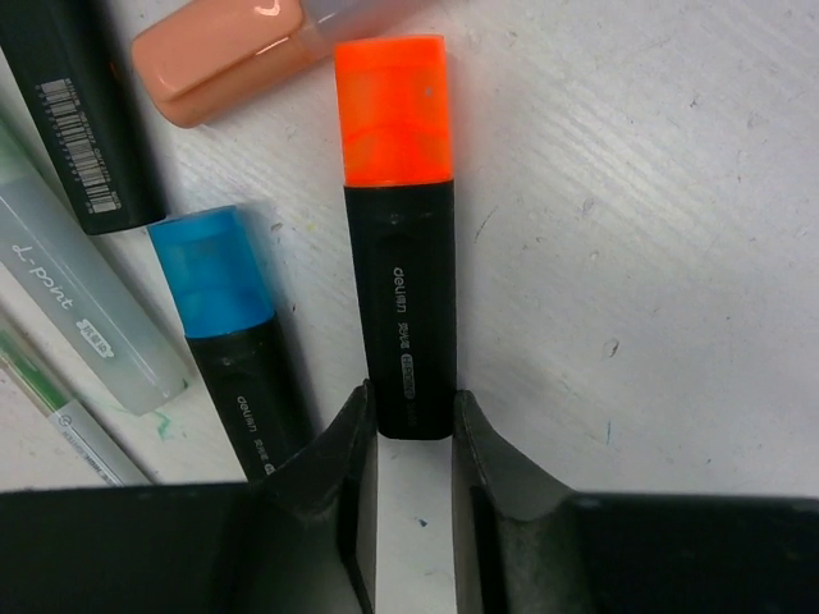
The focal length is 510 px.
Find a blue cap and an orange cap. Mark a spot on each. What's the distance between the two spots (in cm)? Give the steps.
Blue cap: at (209, 262), depth ~ 13.1 cm
Orange cap: at (390, 79), depth ~ 11.1 cm
Offset in the image plane ~ 6.2 cm
Depth offset = 13.1 - 11.1 = 2.0 cm
Straight-line distance = sqrt(offset in the image plane**2 + depth offset**2) = sqrt(6.2**2 + 2.0**2) = 6.5 cm
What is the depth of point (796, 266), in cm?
13.0
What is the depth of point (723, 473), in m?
0.153
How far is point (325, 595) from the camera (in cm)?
6.1
